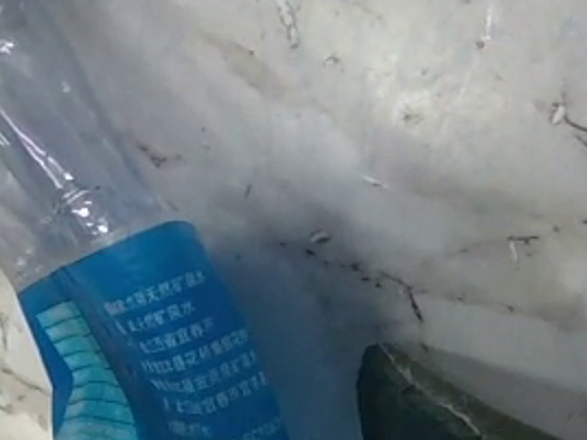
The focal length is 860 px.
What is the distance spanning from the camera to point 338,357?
15.9 cm

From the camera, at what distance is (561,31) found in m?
0.125

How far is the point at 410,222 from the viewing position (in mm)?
144

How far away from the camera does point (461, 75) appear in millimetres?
134

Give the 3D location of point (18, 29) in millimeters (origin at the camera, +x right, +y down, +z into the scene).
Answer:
(-52, -36, 159)

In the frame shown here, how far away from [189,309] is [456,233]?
0.044 meters

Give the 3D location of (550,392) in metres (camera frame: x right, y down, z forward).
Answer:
(0.039, 0.027, 0.138)

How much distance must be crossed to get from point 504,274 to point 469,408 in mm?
31

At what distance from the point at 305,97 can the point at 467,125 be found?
29 millimetres

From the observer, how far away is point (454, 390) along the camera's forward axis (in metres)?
0.122

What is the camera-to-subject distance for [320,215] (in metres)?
0.154

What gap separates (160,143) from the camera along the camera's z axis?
0.560ft

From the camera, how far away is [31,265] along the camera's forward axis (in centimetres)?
15.5

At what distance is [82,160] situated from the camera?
15.5 centimetres

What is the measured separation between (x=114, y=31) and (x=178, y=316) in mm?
64

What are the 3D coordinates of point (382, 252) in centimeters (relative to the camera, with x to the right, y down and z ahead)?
(1.4, 0.6, 14.9)
